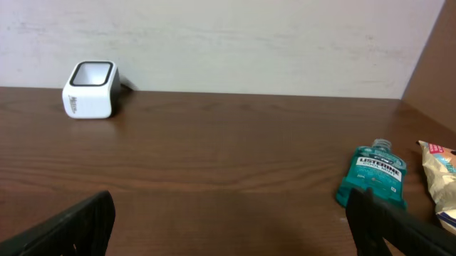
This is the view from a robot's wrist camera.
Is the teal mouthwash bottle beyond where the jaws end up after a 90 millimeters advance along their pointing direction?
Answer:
yep
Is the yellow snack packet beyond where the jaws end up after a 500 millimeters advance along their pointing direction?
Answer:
nope
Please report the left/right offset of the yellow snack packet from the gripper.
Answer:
My estimate is 337 millimeters right.
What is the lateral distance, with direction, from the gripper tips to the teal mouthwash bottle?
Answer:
Just about 215 millimeters right.
